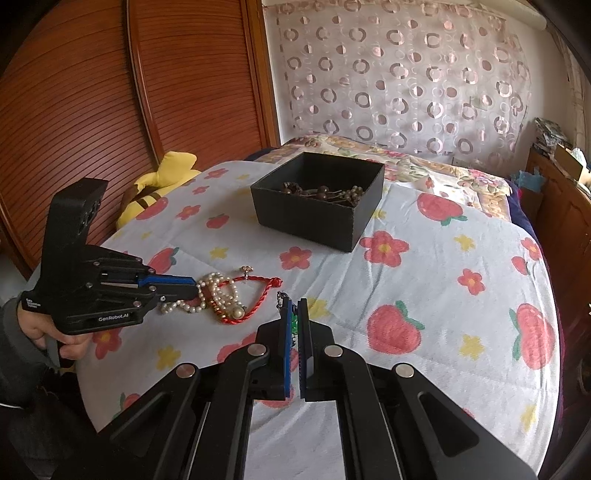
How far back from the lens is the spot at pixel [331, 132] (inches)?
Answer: 78.2 in
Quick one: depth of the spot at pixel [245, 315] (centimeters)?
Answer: 19.1 cm
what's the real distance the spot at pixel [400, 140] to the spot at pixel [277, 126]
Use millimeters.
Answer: 1267 mm
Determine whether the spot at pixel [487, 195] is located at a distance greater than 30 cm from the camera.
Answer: yes
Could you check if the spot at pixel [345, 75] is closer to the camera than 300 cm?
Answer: yes
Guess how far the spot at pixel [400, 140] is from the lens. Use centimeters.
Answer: 169.9 cm
